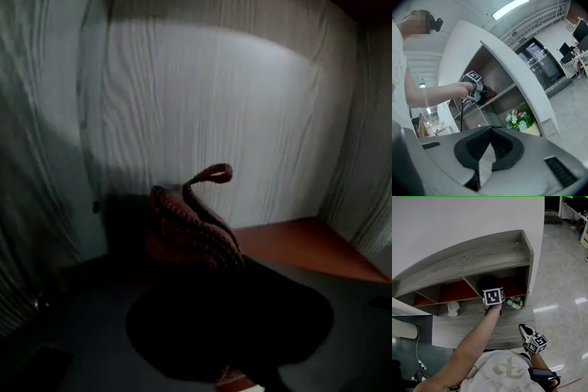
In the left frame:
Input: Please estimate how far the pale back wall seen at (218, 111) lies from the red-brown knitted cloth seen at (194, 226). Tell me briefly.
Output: They're about 8.8 cm apart.
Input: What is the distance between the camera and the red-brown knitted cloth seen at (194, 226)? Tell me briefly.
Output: The red-brown knitted cloth seen at (194, 226) sits about 9.8 cm away.
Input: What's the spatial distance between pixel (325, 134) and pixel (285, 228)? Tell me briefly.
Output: 12.2 cm or so.
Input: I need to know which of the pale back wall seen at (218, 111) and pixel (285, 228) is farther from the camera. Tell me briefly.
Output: I'd go with pixel (285, 228).
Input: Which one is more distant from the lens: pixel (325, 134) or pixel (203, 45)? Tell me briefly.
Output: Farther: pixel (325, 134)
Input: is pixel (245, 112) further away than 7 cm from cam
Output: yes
